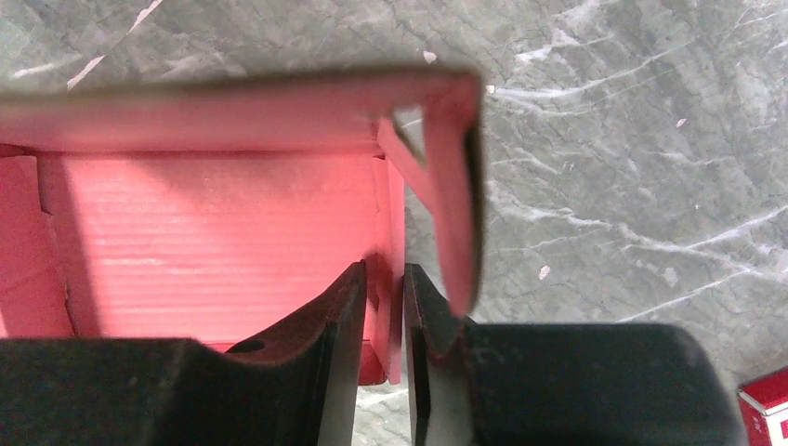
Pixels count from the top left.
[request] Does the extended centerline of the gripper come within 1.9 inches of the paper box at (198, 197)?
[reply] No.
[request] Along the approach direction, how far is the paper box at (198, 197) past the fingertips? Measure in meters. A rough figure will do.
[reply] ~0.02 meters.
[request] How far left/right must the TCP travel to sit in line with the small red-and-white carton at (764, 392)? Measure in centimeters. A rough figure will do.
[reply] 17 centimeters to the right.
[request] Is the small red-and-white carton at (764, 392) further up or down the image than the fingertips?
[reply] Down.
